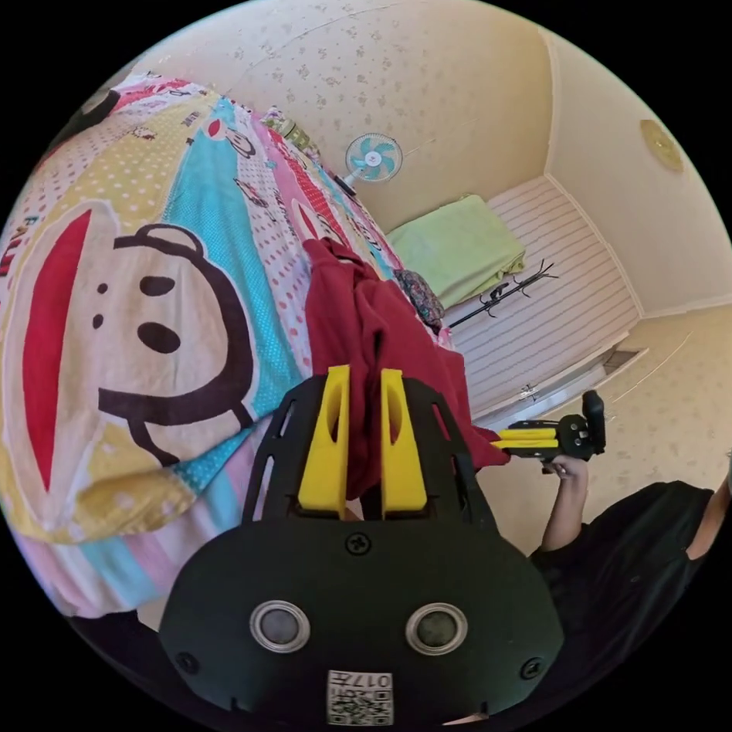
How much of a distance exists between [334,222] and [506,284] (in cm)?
229.8

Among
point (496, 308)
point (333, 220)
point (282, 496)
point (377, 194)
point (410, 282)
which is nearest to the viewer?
point (282, 496)

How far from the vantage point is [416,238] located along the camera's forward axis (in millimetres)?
2261

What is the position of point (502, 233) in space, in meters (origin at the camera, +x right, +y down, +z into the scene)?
(1.578, -1.561, 1.979)

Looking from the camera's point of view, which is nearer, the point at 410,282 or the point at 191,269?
the point at 191,269

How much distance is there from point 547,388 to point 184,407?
2365 mm

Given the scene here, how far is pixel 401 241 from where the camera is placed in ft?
7.594

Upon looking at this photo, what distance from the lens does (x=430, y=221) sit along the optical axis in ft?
7.242

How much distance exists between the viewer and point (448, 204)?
216.2 centimetres

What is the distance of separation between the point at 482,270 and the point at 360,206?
149.2cm

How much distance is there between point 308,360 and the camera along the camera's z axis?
0.203 m

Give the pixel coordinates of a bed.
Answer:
(149, 305)

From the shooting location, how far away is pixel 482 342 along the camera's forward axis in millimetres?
2542

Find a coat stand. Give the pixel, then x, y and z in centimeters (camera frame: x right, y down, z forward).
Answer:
(504,293), at (157.7, -83.8, 212.2)

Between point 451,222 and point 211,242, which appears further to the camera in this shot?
point 451,222

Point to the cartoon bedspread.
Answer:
[149, 251]

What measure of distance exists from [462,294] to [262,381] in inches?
102.36

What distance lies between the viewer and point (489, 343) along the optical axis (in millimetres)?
2501

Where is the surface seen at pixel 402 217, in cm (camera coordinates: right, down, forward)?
(42.4, -175.0, 221.1)

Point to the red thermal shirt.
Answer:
(365, 320)

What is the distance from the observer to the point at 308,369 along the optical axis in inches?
7.77

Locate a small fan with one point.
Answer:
(373, 160)
